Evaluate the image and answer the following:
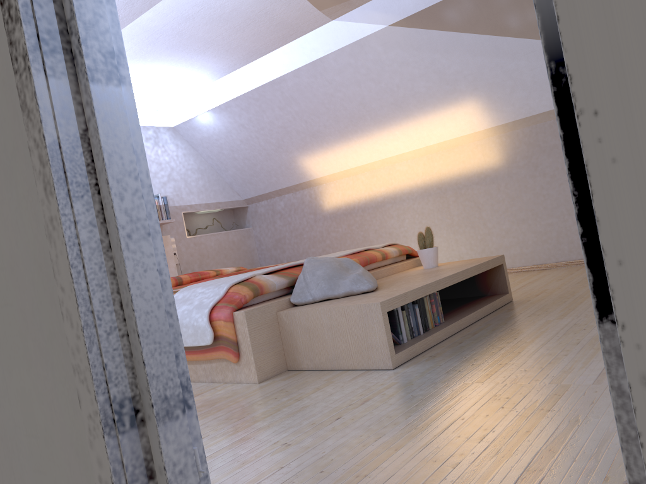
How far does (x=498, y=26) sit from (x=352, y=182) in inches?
90.0

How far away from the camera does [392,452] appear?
1565mm

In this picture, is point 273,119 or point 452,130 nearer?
point 452,130

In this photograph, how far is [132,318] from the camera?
3.53ft

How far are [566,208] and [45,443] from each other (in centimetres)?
427

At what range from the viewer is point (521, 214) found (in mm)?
4921

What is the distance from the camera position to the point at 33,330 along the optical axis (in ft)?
5.09

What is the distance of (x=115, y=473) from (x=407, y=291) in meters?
1.82

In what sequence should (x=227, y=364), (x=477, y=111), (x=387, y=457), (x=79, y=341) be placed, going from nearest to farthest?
(x=79, y=341) < (x=387, y=457) < (x=227, y=364) < (x=477, y=111)

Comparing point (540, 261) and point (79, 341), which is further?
point (540, 261)

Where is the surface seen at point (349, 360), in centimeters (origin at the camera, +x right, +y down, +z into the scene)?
(12, 55, 262)

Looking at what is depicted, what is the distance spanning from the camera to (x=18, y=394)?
1.67 m

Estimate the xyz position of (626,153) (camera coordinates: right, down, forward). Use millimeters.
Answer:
(241, -71, 445)

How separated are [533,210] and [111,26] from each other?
435cm

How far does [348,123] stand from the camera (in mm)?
5426

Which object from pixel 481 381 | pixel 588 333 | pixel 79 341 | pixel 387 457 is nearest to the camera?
pixel 79 341

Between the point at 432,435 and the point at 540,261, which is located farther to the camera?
the point at 540,261

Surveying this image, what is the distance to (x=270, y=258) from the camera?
6.90 meters

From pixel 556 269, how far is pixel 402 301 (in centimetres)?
264

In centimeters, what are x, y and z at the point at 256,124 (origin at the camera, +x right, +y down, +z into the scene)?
(-70, -123, 584)

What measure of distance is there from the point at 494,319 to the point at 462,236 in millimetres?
2243

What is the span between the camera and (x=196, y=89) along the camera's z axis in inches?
224

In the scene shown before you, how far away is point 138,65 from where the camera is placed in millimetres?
4740
